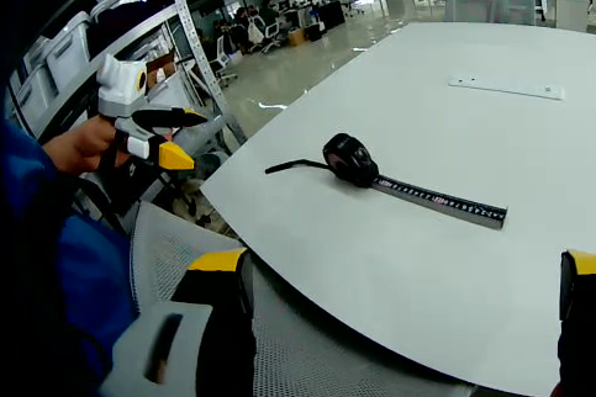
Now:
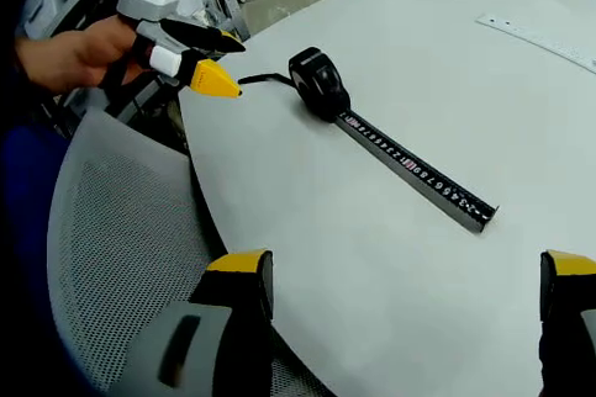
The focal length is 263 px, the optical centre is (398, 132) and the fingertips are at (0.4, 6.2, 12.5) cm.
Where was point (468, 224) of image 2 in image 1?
[492, 225]
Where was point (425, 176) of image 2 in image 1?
[453, 204]
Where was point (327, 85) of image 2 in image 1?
[361, 160]
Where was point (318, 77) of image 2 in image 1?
[356, 155]
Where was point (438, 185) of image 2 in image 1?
[464, 207]
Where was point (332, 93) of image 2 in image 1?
[365, 165]
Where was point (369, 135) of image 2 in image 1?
[402, 189]
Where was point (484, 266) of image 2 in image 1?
[505, 254]
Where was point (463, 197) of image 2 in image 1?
[482, 209]
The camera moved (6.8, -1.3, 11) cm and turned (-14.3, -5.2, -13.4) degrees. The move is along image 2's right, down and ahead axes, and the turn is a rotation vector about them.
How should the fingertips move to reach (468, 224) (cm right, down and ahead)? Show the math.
Same point in image 1: (492, 225)
Lens distortion: too large to triangulate
Estimated depth ≈ 23.6 cm
Right of the camera ≈ 6.8 cm
Down from the camera ≈ 8.9 cm
From the fingertips = (right, down, depth) − fingertips = (6.8, 8.9, 23.6) − (0.4, 6.2, 12.5) = (6.4, 2.7, 11.1) cm
Would the fingertips close on that exact spot? no
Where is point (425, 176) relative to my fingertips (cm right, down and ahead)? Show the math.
Same point in image 1: (453, 204)
Lens distortion: small
Corrected for the turn = (453, 204) rotated by (14.3, 5.2, 13.4) degrees = (465, 151)
Shift in x = 465 − 425 = 40 px
Pixels from centre = 465 − 398 = 67 px
Depth = (focal length × move right − pixels from centre × move ahead) ÷ shift = (263 × 6.8 − 67 × 11) ÷ 40 = (1788.4 − 737) ÷ 40 = 1051.4 ÷ 40 = 26.3 cm
Right of the camera = (x − centre x) × depth ÷ focal length = (425 − 398) × 26.3 ÷ 263 = 2.7 cm
Down from the camera = (y − centre y) × depth ÷ focal length = (176 − 132) × 26.3 ÷ 263 = 4.4 cm
From the fingertips = (right, down, depth) − fingertips = (2.7, 4.4, 26.3) − (0.4, 6.2, 12.5) = (2.3, -1.8, 13.8) cm
Would the fingertips close on that exact spot? no
